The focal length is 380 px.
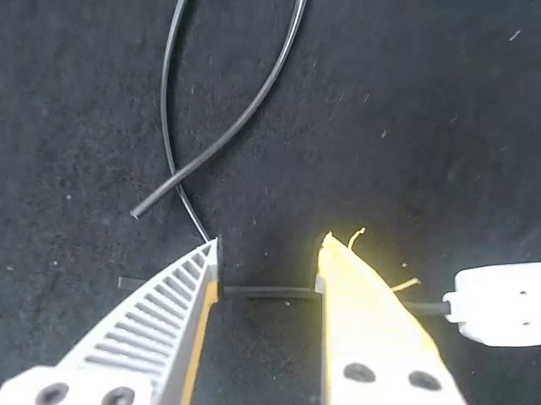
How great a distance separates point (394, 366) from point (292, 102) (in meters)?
0.123

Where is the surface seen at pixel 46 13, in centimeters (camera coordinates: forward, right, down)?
(16.8, -9.3, -8.0)

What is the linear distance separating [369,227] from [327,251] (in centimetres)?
5.5

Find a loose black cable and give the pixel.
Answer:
[245,118]

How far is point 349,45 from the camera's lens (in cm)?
17.7

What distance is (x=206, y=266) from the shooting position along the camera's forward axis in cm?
11.0

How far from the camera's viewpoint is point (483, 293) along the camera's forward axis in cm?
15.4

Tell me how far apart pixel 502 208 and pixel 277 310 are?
110 millimetres

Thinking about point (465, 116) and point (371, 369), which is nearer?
point (371, 369)

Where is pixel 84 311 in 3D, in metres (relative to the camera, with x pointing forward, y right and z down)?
(0.154, -0.070, 0.046)

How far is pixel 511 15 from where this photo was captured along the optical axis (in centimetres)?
18.5

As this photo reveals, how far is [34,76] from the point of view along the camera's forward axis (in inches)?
6.47

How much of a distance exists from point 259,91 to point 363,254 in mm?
85

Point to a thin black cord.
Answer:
(270,291)

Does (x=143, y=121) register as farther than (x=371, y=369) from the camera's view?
Yes

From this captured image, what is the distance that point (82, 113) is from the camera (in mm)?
164

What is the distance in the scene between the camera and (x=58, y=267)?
15.6cm

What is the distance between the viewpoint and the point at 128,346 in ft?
0.271
